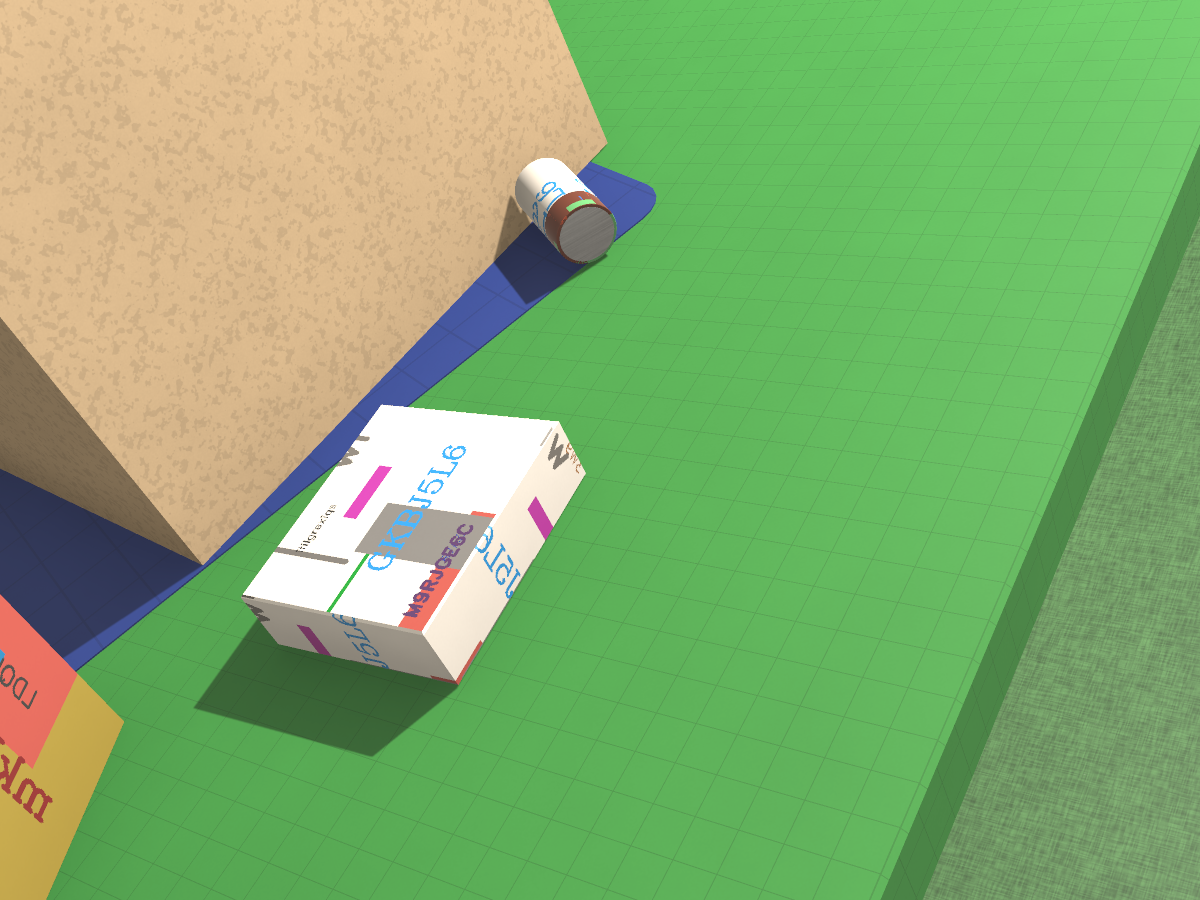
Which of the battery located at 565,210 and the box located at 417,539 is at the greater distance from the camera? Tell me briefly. It would be the battery.
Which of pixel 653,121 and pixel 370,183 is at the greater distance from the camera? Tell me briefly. It would be pixel 653,121.
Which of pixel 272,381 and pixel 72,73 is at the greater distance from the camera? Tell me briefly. It would be pixel 272,381.
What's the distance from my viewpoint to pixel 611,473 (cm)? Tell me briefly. Roughly 49.7 cm from the viewpoint.
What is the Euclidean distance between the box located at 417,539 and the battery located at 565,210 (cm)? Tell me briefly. 17.1 cm
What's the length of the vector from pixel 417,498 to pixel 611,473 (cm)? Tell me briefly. Close to 6.6 cm.
